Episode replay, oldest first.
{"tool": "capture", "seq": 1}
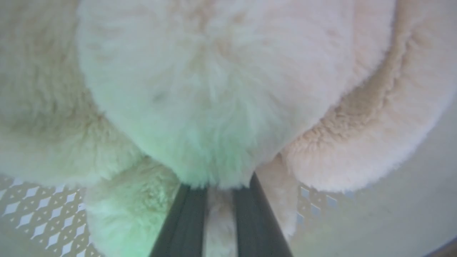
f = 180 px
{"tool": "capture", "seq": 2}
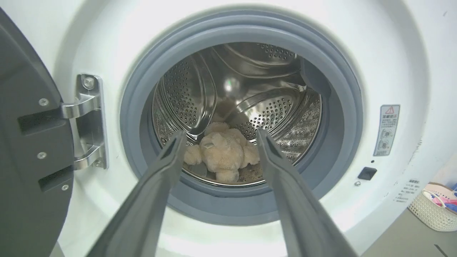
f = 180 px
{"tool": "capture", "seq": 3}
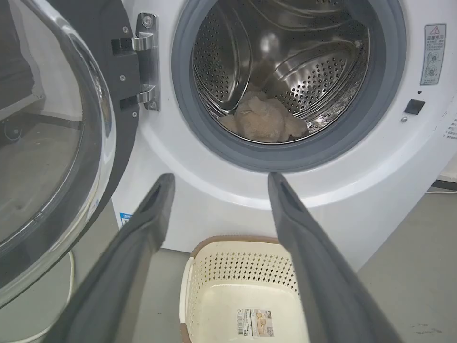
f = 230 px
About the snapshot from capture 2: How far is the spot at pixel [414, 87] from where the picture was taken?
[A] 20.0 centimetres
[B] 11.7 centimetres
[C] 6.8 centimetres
A
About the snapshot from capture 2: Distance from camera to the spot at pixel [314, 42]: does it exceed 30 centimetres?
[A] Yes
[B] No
B
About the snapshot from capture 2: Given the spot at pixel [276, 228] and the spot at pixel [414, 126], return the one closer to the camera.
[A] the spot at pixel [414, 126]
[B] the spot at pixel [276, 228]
A
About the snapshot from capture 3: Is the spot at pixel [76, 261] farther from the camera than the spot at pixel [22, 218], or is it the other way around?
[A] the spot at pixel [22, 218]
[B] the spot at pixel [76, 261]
B
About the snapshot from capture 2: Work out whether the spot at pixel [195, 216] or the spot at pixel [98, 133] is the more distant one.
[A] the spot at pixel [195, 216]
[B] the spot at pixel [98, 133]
A
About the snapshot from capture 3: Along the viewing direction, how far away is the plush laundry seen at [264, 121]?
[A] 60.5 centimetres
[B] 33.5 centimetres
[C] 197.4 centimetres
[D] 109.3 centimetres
A
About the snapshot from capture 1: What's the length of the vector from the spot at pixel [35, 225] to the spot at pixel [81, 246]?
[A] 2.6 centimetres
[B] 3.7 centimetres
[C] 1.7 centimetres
B
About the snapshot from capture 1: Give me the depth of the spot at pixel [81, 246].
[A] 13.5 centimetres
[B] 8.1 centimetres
A
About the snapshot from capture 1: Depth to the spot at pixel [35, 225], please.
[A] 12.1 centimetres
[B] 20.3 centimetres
A
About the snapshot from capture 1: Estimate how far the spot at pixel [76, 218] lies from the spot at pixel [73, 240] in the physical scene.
1.7 centimetres
